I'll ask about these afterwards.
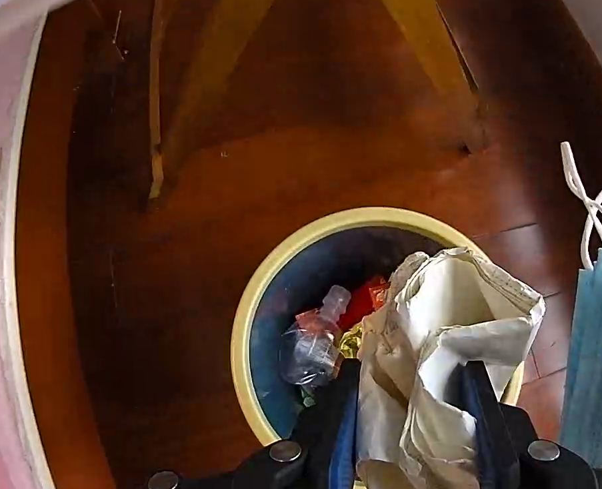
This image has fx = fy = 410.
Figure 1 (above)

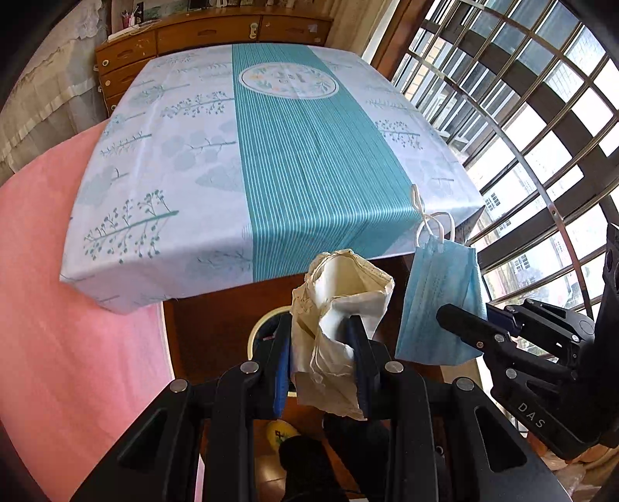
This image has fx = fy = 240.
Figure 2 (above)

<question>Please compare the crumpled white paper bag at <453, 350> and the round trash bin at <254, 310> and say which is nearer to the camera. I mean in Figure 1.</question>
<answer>the crumpled white paper bag</answer>
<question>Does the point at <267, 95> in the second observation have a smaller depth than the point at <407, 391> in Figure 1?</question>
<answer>no</answer>
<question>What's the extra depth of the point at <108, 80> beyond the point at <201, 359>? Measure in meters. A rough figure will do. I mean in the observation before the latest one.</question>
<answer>0.12m</answer>
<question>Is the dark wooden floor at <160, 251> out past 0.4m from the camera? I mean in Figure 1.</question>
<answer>yes</answer>
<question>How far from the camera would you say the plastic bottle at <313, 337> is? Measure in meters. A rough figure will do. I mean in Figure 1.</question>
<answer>0.48m</answer>
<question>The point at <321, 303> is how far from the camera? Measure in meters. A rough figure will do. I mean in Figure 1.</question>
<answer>0.52m</answer>
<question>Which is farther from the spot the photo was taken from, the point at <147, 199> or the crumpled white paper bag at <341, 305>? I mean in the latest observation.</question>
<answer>the point at <147, 199></answer>
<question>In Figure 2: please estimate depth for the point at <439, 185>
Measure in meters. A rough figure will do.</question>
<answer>0.34m</answer>
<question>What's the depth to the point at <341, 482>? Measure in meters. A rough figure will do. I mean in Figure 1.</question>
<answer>0.07m</answer>
